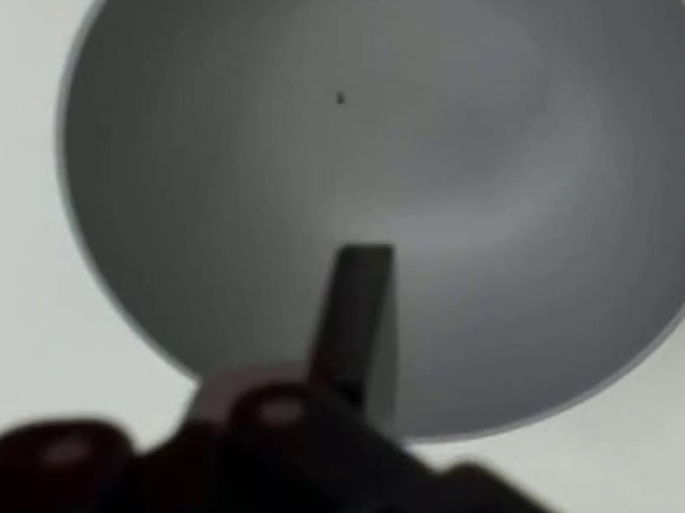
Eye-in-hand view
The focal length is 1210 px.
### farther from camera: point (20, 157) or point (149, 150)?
point (20, 157)

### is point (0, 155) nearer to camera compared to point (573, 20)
No

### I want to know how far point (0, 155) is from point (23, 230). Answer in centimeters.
2.8

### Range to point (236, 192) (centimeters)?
37.3

